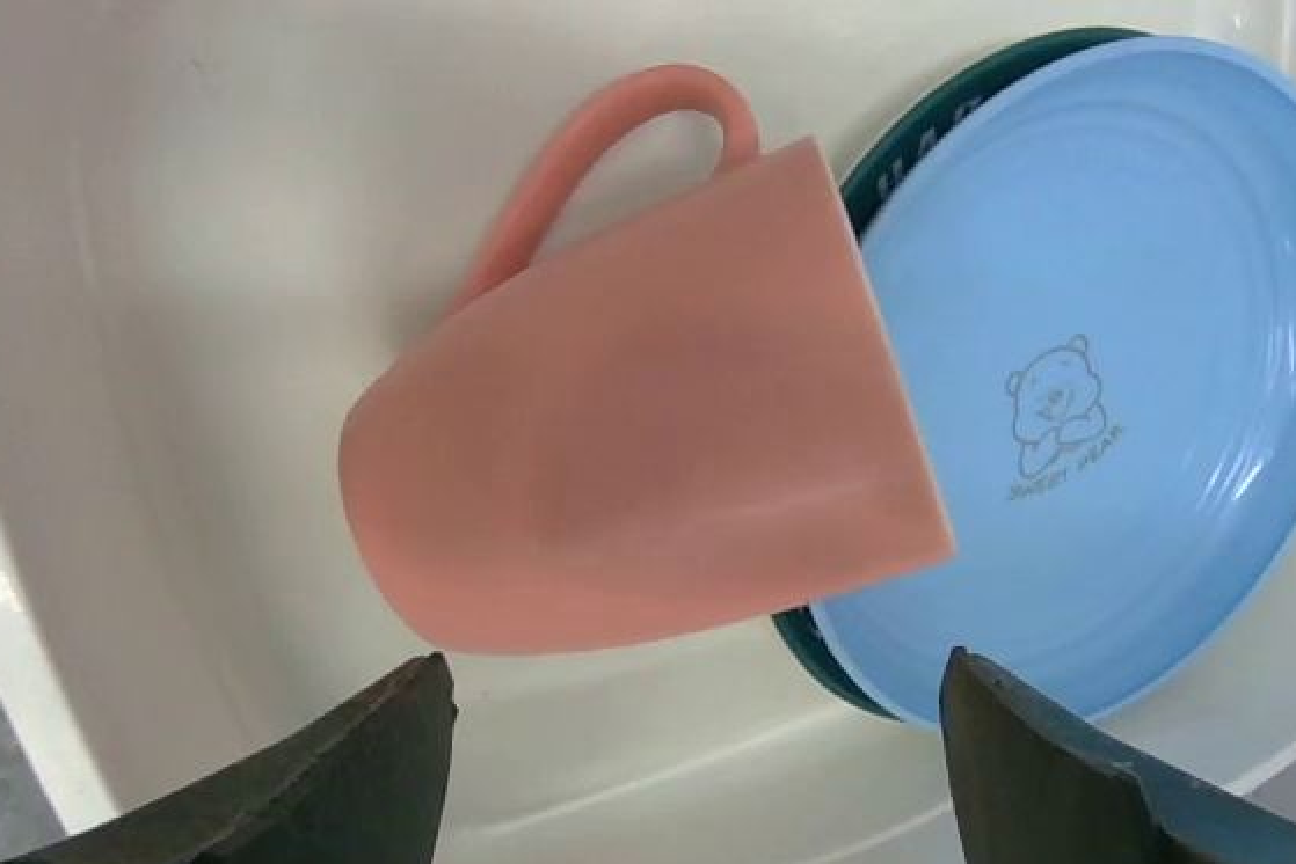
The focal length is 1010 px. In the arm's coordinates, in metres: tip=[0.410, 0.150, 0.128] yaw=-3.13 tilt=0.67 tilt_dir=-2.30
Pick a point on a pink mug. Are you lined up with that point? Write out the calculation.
Pink mug: pixel (636, 462)
Going straight down, the gripper lands at: (612, 601)
Offset right in the picture ≈ 0.004 m
Offset up in the picture ≈ 0.026 m
Picture right, in the arm's axes = (cos(yaw), sin(yaw)) = (cos(-3.13), sin(-3.13)) = (-1.000, -0.012)
Picture up, in the arm's axes = (-sin(yaw), cos(yaw)) = (0.012, -1.000)
Move = offset right × picture right + offset up × picture up = 0.004 × (-1.000, -0.012) + 0.026 × (0.012, -1.000) = (-0.004, -0.026) m
Target = tip + move = (0.410, 0.150) + (-0.004, -0.026) = (0.406, 0.124) m
Distance to move = √((-0.004)² + (-0.026)²) = 0.026 m
Lined up (within 0.02 m)? 0.026 ≥ 0.02, so no
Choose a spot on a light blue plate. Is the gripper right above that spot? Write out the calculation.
Light blue plate: pixel (1116, 244)
Going straight down, the gripper lands at: (612, 601)
Offset right in the picture ≈ 0.184 m
Offset up in the picture ≈ 0.047 m
Picture right, in the arm's axes = (cos(yaw), sin(yaw)) = (cos(-3.13), sin(-3.13)) = (-1.000, -0.012)
Picture up, in the arm's axes = (-sin(yaw), cos(yaw)) = (0.012, -1.000)
Move = offset right × picture right + offset up × picture up = 0.184 × (-1.000, -0.012) + 0.047 × (0.012, -1.000) = (-0.183, -0.049) m
Target = tip + move = (0.410, 0.150) + (-0.183, -0.049) = (0.227, 0.101) m
Distance to move = √((-0.183)² + (-0.049)²) = 0.189 m
Lined up (within 0.02 m)? 0.189 ≥ 0.02, so no
